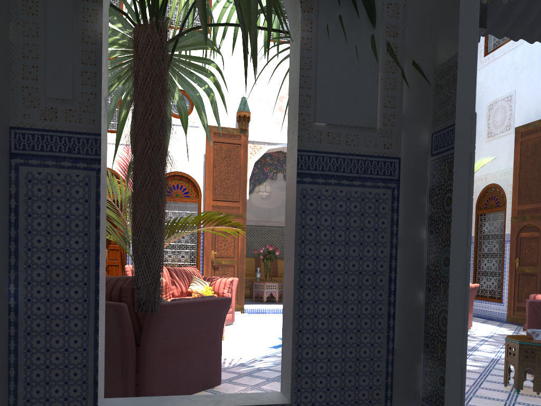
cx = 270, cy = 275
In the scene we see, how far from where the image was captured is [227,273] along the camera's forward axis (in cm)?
630

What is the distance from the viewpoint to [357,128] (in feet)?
5.96

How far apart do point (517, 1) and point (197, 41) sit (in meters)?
1.80

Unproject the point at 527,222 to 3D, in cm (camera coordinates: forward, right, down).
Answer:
(569, 316, -66)

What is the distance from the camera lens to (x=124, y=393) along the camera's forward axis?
2.24 metres

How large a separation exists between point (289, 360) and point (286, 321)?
147 mm

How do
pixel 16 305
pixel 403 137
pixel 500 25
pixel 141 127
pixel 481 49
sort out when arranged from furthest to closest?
pixel 481 49, pixel 500 25, pixel 141 127, pixel 403 137, pixel 16 305

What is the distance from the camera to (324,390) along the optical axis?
1830 mm

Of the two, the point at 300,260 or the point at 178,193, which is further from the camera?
the point at 178,193

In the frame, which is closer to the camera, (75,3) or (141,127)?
(75,3)

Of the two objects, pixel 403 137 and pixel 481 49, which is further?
pixel 481 49

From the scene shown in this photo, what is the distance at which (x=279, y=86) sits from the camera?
6.42 metres

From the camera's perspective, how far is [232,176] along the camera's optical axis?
20.5 ft

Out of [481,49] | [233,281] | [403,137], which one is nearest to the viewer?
[403,137]

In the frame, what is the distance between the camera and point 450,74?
1.77 meters

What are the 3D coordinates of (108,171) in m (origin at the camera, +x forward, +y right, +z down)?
(4.53, -1.59, -1.02)

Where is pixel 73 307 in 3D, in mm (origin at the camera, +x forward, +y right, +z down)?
(1616, -687, 109)

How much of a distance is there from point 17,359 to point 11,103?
86cm

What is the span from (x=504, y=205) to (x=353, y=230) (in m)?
5.34

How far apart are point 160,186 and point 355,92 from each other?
0.90m

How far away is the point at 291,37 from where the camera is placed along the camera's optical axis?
5.57 feet

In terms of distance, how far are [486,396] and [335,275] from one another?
1533mm

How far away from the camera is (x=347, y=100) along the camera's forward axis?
5.89 feet
